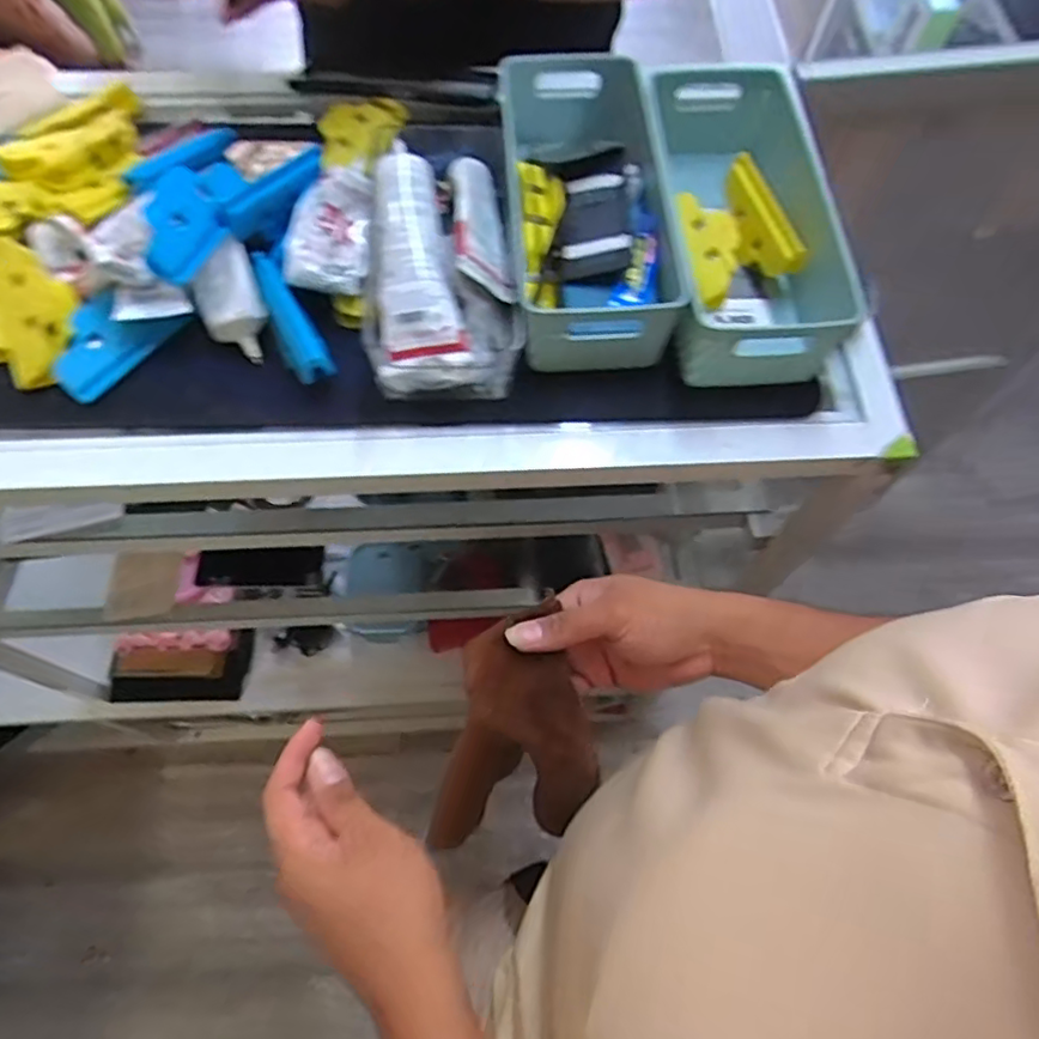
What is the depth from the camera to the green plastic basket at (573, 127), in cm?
50.6
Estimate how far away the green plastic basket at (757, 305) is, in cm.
52.1
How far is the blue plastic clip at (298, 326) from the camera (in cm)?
47.8
